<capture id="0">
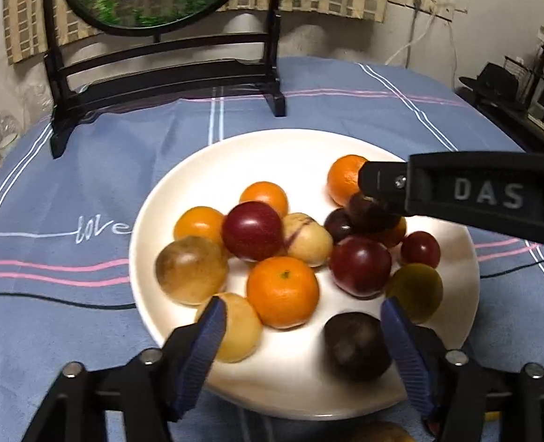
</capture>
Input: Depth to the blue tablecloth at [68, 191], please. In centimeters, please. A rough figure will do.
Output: About 26 cm.
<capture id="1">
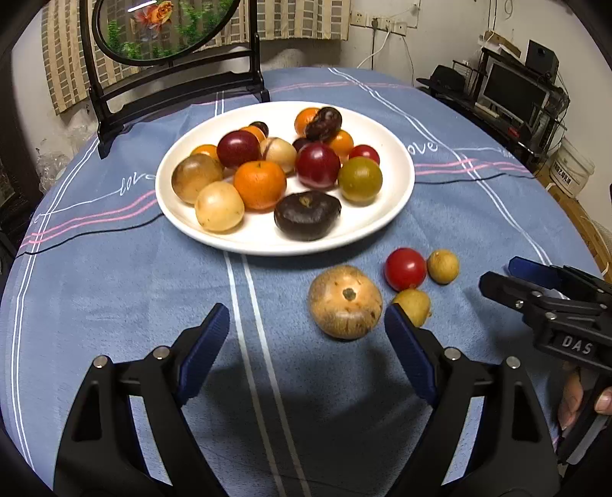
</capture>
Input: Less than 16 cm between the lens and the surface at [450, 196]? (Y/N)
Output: N
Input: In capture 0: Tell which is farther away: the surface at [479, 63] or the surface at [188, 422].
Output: I'd go with the surface at [479, 63].
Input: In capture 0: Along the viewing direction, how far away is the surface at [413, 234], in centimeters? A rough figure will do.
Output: The camera is 19 cm from the surface at [413, 234].
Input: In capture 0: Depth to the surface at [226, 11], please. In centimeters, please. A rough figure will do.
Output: 80 cm from the camera.
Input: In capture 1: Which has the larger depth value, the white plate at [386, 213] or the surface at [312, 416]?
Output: Looks like the white plate at [386, 213].
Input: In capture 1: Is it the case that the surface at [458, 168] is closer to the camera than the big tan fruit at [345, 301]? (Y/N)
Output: N
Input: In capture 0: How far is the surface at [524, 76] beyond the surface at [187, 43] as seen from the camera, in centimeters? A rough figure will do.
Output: Just about 49 cm.
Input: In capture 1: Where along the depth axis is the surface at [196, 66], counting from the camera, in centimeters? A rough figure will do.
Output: Roughly 32 cm from the viewpoint.
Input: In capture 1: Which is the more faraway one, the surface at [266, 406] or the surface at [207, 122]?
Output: That would be the surface at [207, 122].
